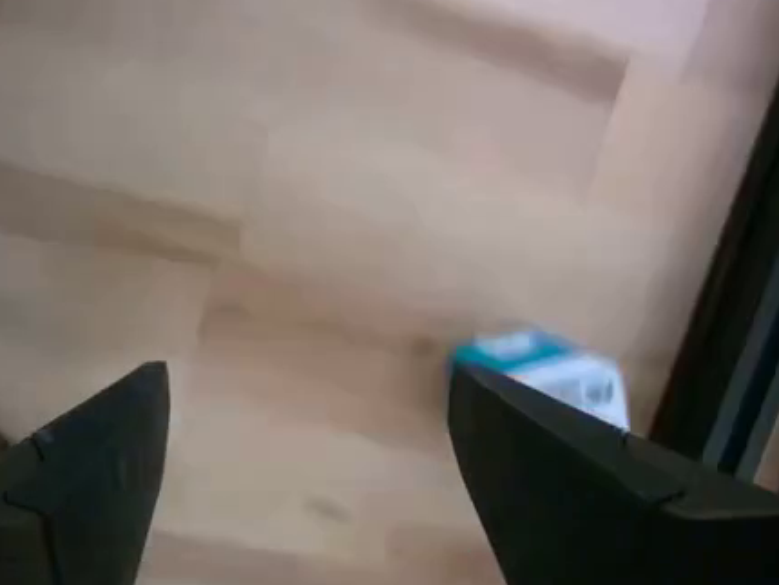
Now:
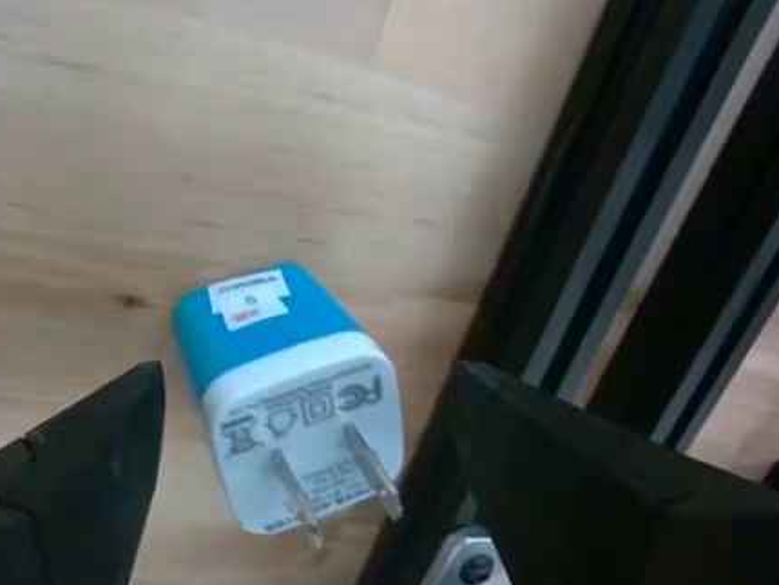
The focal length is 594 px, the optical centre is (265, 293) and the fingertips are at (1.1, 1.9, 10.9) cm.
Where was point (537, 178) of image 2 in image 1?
[710, 275]
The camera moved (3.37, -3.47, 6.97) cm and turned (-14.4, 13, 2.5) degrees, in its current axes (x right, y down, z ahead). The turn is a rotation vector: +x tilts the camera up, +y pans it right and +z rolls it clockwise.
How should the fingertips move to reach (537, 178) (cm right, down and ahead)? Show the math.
In image 1: (710, 275)
Lens distortion: small
Without the rotation = (710, 275) rotated by (14.4, -13, -2.5) degrees = (536, 118)
Disparity in y = 118 - 178 = -60 px
Pixels from centre = 118 - 293 = -175 px
Depth = (focal length * move down - pixels from centre * move ahead) / disparity = (594 * (-3.47) - (-175) * 6.97) / (-60) = (-2061.18 - (-1219.75)) / (-60) = -841.43 / (-60) = 14.0 cm
Right of the camera = (x - centre x) * depth / focal length = (537 - 265) * 14.0 / 594 = 6.4 cm
Down from the camera = (y - centre y) * depth / focal length = (178 - 293) * 14.0 / 594 = -2.7 cm
Offset = (right, down, depth) - fingertips = (6.4, -2.7, 14.0) - (1.1, 1.9, 10.9) = (5.3, -4.6, 3.1) cm
Between the fingers? no
